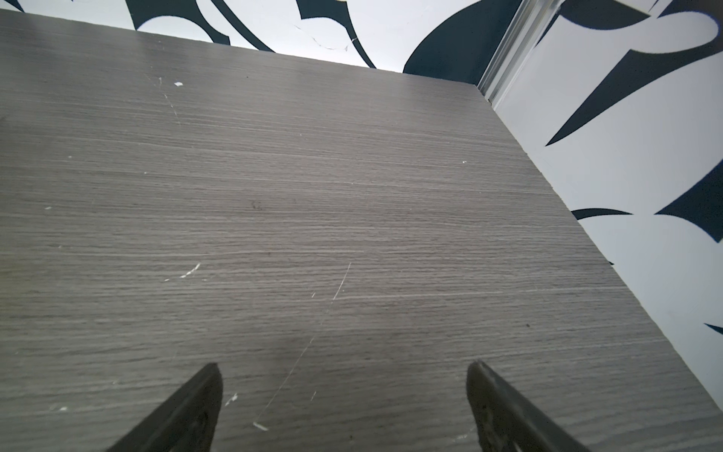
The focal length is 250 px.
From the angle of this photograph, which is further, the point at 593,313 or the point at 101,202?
the point at 593,313

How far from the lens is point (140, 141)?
203 mm

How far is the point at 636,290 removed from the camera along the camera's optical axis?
0.259m

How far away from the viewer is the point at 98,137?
0.652 ft

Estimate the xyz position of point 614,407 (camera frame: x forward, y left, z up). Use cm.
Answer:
(15.2, -15.8, -10.3)

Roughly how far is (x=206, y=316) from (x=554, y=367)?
0.694ft

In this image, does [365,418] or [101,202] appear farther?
[101,202]

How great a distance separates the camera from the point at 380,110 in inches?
12.13

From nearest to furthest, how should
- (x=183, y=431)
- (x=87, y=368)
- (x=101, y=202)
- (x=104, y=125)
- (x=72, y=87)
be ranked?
1. (x=183, y=431)
2. (x=87, y=368)
3. (x=101, y=202)
4. (x=104, y=125)
5. (x=72, y=87)

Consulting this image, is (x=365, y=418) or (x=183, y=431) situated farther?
(x=365, y=418)

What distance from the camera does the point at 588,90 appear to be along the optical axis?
301 millimetres

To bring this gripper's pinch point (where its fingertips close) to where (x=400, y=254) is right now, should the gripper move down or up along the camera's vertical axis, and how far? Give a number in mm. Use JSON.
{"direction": "up", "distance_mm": 30}

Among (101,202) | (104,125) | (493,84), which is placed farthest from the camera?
(493,84)

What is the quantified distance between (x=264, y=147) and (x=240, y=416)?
0.611 feet

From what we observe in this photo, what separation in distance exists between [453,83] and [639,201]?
26.9 cm

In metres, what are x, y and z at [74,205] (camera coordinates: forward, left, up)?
(0.161, 0.177, 0.011)

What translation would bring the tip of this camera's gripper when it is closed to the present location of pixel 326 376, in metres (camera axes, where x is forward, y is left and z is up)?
(0.036, 0.012, -0.023)

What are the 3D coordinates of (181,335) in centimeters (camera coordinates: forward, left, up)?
(12.9, 8.7, -5.3)

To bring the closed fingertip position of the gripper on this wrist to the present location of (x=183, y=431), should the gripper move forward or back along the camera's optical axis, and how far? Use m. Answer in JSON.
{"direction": "back", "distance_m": 0.026}

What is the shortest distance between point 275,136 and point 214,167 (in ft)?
0.208

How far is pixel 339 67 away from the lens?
0.360 metres

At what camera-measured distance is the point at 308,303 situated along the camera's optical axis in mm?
151

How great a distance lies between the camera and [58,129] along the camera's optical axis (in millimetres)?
197

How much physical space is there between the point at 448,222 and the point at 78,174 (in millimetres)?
277

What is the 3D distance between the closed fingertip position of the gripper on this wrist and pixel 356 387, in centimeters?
4.6

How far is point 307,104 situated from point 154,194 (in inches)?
6.94

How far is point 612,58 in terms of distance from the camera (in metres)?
0.279
